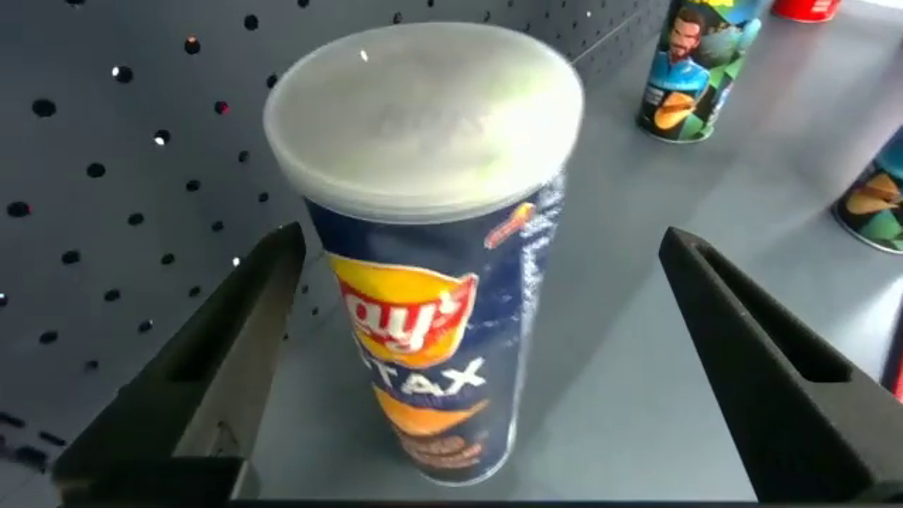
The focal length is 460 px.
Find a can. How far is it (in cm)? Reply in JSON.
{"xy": [710, 30], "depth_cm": 33.0}
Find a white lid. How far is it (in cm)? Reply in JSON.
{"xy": [425, 113], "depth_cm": 9.8}
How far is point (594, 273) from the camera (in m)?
0.329
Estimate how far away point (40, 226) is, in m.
0.165
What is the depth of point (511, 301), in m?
0.128
